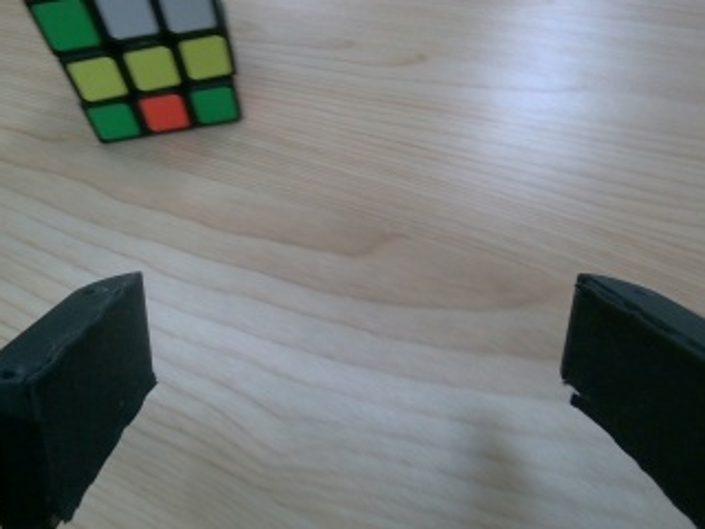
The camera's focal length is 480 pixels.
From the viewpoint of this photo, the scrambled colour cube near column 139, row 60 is 15 centimeters away.
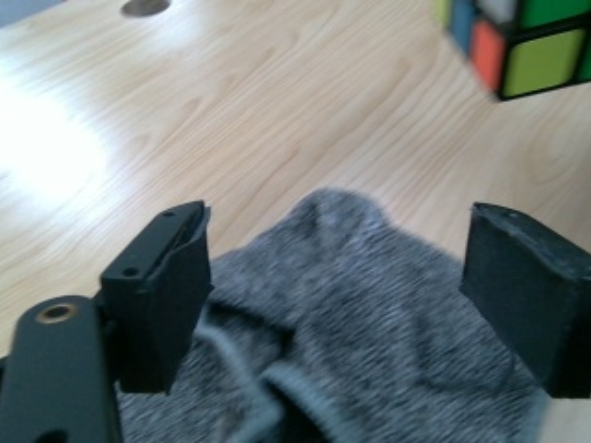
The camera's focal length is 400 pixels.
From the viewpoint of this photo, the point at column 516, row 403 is 15 centimeters away.
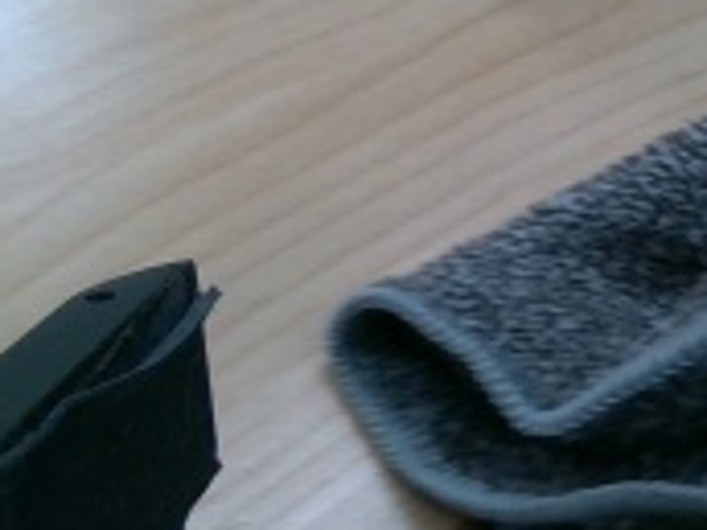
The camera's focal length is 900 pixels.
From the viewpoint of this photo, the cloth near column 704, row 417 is 11 centimeters away.
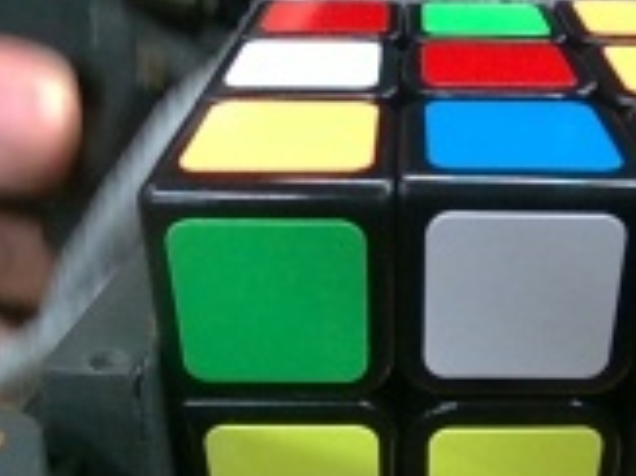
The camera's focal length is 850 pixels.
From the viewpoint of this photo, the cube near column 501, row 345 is 7 centimeters away.
